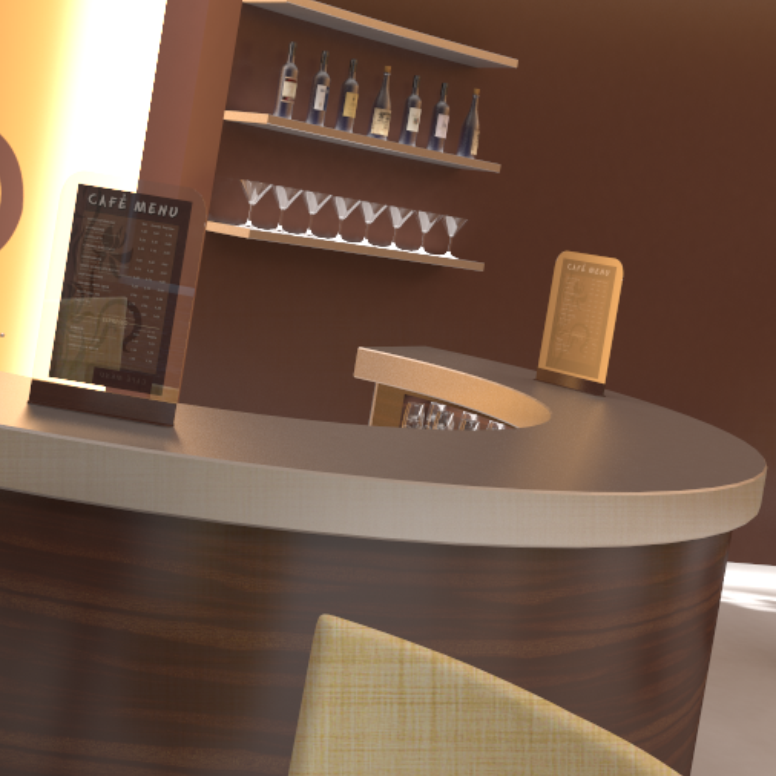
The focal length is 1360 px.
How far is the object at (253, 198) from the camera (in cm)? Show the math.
Edge pixels: (245, 179), (251, 228)
Real span ≈ 18.5 cm
Span in the image = √((251 − 245)² + (228 − 179)²) = 49 px
Distance from the camera = focal length × real span / span in the image = 1360 × 18.5 / 49 = 513.5 cm
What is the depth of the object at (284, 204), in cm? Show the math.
Edge pixels: (297, 189), (277, 232)
Real span ≈ 18.2 cm
Span in the image = √((297 − 277)² + (232 − 189)²) = 47 px
Distance from the camera = focal length × real span / span in the image = 1360 × 18.2 / 47 = 526.6 cm
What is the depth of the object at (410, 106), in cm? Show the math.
Edge pixels: (418, 75), (406, 144)
Real span ≈ 28.9 cm
Span in the image = √((418 − 406)² + (144 − 75)²) = 70 px
Distance from the camera = focal length × real span / span in the image = 1360 × 28.9 / 70 = 561.5 cm
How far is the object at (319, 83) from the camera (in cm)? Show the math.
Edge pixels: (326, 51), (314, 124)
Real span ≈ 28.5 cm
Span in the image = √((326 − 314)² + (124 − 51)²) = 74 px
Distance from the camera = focal length × real span / span in the image = 1360 × 28.5 / 74 = 523.8 cm
